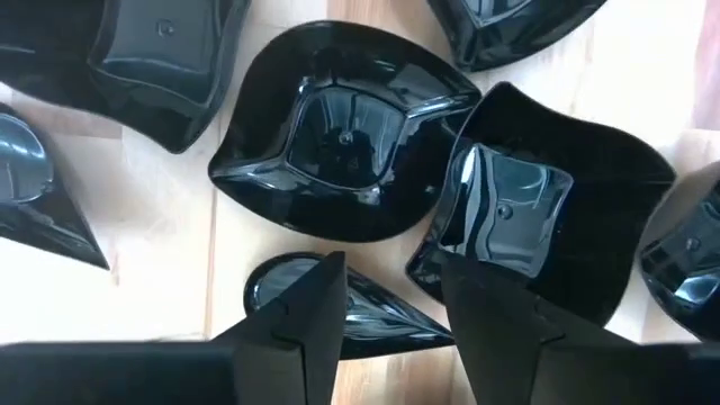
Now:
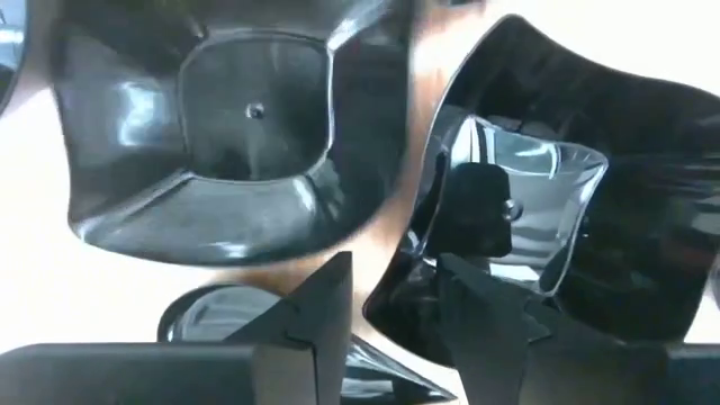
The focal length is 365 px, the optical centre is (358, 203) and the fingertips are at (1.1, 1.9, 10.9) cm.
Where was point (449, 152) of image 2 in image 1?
[460, 168]
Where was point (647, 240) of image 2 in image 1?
[599, 238]
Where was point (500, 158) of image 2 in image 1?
[496, 174]
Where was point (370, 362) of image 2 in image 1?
[396, 314]
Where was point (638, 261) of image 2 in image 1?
[593, 253]
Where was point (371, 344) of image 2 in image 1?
[402, 298]
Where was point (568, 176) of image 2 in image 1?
[545, 189]
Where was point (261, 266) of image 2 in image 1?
[336, 242]
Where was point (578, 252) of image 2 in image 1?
[553, 244]
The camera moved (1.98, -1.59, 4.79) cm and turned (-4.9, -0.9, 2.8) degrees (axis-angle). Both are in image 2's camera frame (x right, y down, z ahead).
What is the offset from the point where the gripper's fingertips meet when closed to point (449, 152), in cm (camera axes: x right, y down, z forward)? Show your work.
Same point in image 1: (460, 168)
Lens distortion: small
With the camera's turn undone = (460, 168) rotated by (4.9, 0.9, -2.8) degrees = (465, 131)
Disparity in y = 131 - 152 = -21 px
Pixels from centre = 131 - 203 = -72 px
Depth = (focal length × move down - pixels from centre × move ahead) / disparity = (365 × (-1.59) - (-72) × 4.79) / (-21) = (-580.35 - (-344.88)) / (-21) = -235.47 / (-21) = 11.2 cm
Right of the camera = (x - centre x) × depth / focal length = (449 - 358) × 11.2 / 365 = 2.8 cm
Down from the camera = (y - centre y) × depth / focal length = (152 - 203) × 11.2 / 365 = -1.6 cm
Offset = (right, down, depth) - fingertips = (2.8, -1.6, 11.2) - (1.1, 1.9, 10.9) = (1.7, -3.5, 0.3) cm
Between the fingers? no
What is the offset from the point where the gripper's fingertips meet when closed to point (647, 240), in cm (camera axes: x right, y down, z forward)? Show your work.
Same point in image 1: (599, 238)
Lens distortion: small
With the camera's turn undone = (599, 238) rotated by (4.9, 0.9, -2.8) degrees = (607, 195)
Disparity in y = 195 - 240 = -45 px
Pixels from centre = 195 - 203 = -8 px
Depth = (focal length × move down - pixels from centre × move ahead) / disparity = (365 × (-1.59) - (-8) × 4.79) / (-45) = (-580.35 - (-38.32)) / (-45) = -542.03 / (-45) = 12.0 cm
Right of the camera = (x - centre x) × depth / focal length = (647 - 358) × 12.0 / 365 = 9.5 cm
Down from the camera = (y - centre y) × depth / focal length = (240 - 203) × 12.0 / 365 = 1.2 cm
Offset = (right, down, depth) - fingertips = (9.5, 1.2, 12.0) - (1.1, 1.9, 10.9) = (8.4, -0.7, 1.1) cm
Between the fingers? no
